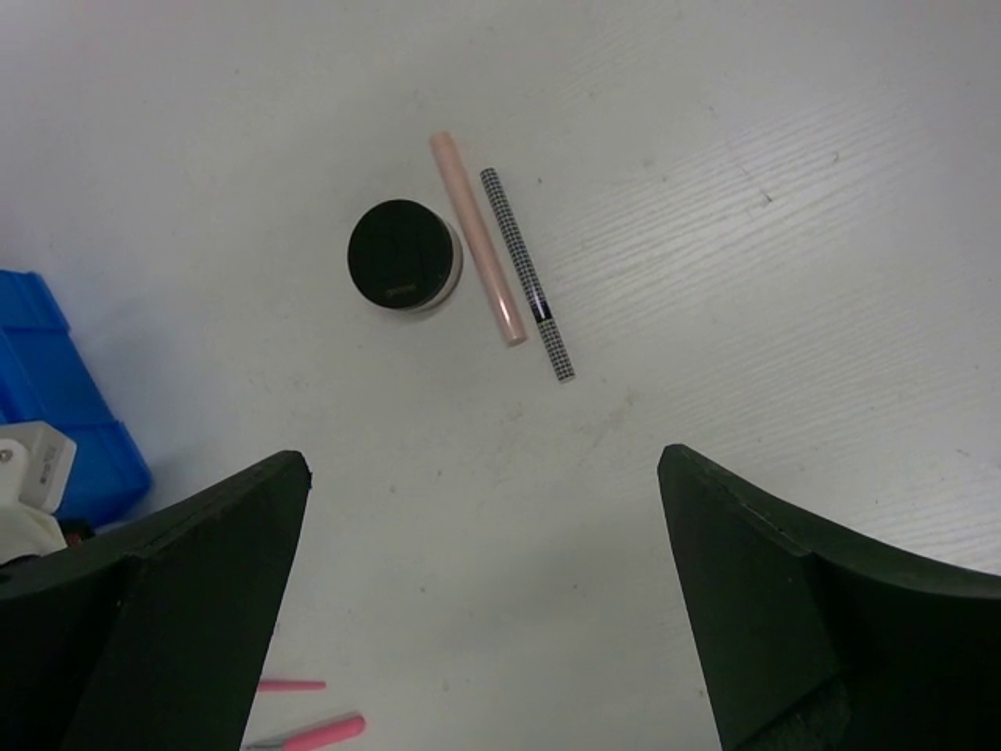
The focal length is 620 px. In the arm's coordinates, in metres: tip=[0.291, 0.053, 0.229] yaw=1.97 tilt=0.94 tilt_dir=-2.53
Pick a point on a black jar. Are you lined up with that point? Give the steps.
Black jar: pixel (404, 258)
Spot straight below the gripper: (597, 425)
Gap right in the picture ≈ -0.102 m
Gap up in the picture ≈ 0.093 m
Picture right, in the arm's axes = (cos(yaw), sin(yaw)) = (cos(1.97), sin(1.97)) = (-0.389, 0.921)
Picture up, in the arm's axes = (-sin(yaw), cos(yaw)) = (-0.921, -0.389)
Move = gap right × picture right + gap up × picture up = -0.102 × (-0.389, 0.921) + 0.093 × (-0.921, -0.389) = (-0.046, -0.130) m
Target = tip + move = (0.291, 0.053) + (-0.046, -0.130) = (0.245, -0.077) m
Distance to move = √((-0.046)² + (-0.130)²) = 0.138 m
Lined up (within 0.02 m)? 0.138 ≥ 0.02, so no
